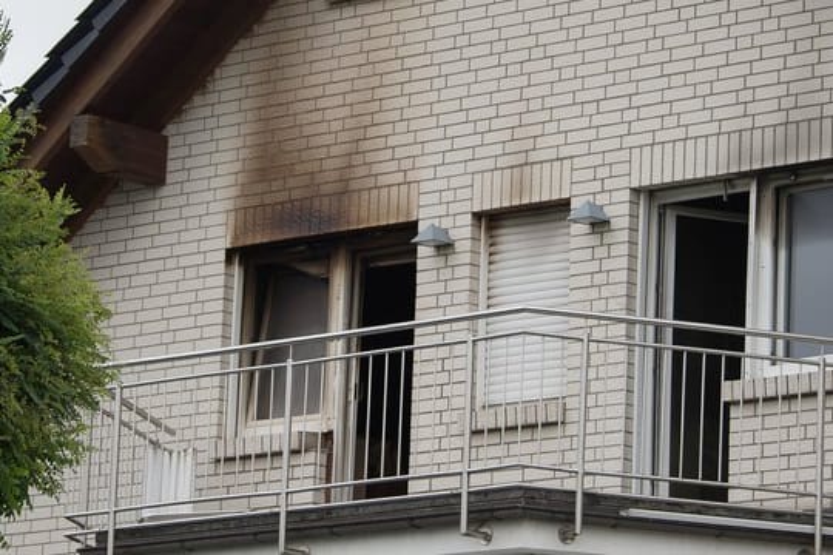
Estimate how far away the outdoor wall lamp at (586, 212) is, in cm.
1920.3
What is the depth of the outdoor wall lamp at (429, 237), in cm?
2014.1
